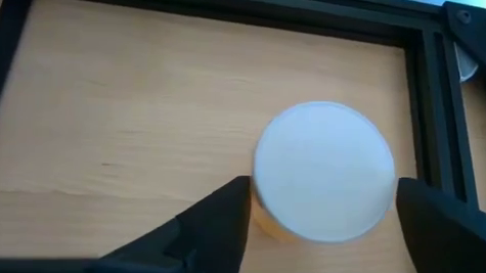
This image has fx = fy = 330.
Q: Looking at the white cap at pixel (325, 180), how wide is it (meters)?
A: 0.044 m.
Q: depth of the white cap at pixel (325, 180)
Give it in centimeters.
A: 10.1 cm.
